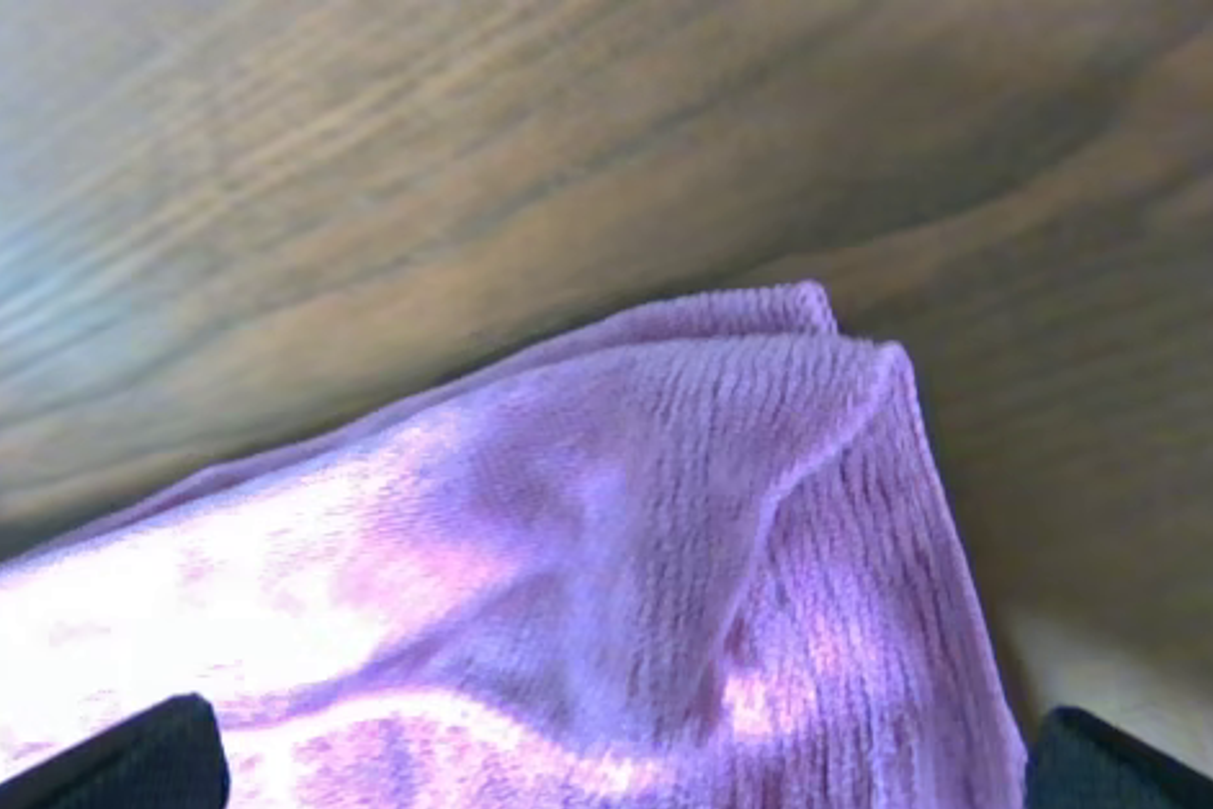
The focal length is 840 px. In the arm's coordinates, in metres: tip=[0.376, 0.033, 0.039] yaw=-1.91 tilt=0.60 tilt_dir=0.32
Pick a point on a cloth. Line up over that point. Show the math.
Cloth: at (565, 617)
Going straight down, the gripper lands at: (698, 705)
Gap right in the picture ≈ -0.024 m
Gap up in the picture ≈ 0.011 m
Picture right, in the arm's axes = (cos(yaw), sin(yaw)) = (cos(-1.91), sin(-1.91)) = (-0.333, -0.943)
Picture up, in the arm's axes = (-sin(yaw), cos(yaw)) = (0.943, -0.333)
Move = gap right · picture right + gap up · picture up = -0.024 · (-0.333, -0.943) + 0.011 · (0.943, -0.333) = (0.018, 0.019) m
New position = tip + move = (0.376, 0.033) + (0.018, 0.019) = (0.394, 0.052) m
Distance to move = √(0.018² + 0.019²) = 0.026 m
Already lined up (within 0.02 m)? 0.026 ≥ 0.02, so no
